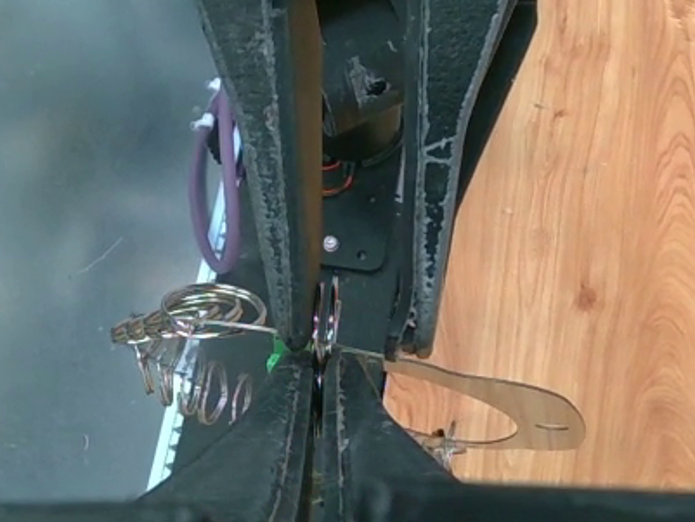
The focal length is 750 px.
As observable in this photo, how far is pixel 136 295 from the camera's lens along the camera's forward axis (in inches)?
19.06

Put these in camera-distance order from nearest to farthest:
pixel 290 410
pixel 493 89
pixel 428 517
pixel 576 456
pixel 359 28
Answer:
1. pixel 428 517
2. pixel 290 410
3. pixel 493 89
4. pixel 359 28
5. pixel 576 456

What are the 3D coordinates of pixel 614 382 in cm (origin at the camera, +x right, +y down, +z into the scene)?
(16.1, 7.3, 45.3)

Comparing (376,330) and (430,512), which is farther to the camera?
(376,330)

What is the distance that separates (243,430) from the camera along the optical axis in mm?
101

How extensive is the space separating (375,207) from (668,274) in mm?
188

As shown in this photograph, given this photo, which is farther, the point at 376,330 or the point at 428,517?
the point at 376,330

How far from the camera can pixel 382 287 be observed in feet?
1.556

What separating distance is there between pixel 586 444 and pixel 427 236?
1.206 ft

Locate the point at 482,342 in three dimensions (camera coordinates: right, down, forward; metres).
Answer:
(0.084, 0.051, 0.465)

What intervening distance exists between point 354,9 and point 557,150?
196mm

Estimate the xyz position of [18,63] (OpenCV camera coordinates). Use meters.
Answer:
(-0.248, -0.149, 0.552)

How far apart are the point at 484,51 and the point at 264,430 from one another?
6.1 cm

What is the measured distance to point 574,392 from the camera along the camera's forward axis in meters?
0.452

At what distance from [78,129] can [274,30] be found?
463 mm

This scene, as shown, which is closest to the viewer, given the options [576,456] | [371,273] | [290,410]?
[290,410]

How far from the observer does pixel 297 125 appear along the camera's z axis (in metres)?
0.114

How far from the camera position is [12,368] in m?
0.472

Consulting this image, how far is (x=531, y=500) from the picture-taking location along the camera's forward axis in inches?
1.38

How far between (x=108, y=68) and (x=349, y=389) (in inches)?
19.23

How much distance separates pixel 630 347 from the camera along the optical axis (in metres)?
0.459

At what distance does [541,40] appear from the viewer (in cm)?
53.5

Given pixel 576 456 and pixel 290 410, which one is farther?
pixel 576 456
